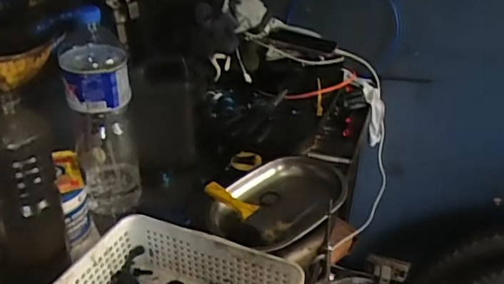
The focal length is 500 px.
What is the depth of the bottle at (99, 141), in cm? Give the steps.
Edges: (88, 43), (122, 214)
Physical size: about 25.1 cm
Size in pixels = sqrt((122 - 88)^2 + (214 - 43)^2) = 174 px
Distance = focal length * physical size / size in pixels = 500 * 25.1 / 174 = 72.1 cm
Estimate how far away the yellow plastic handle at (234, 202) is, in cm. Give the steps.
Edges: (204, 186), (253, 213)
Physical size: about 8.4 cm
Size in pixels = sqrt((253 - 204)^2 + (213 - 186)^2) = 56 px
Distance = focal length * physical size / size in pixels = 500 * 8.4 / 56 = 75.0 cm
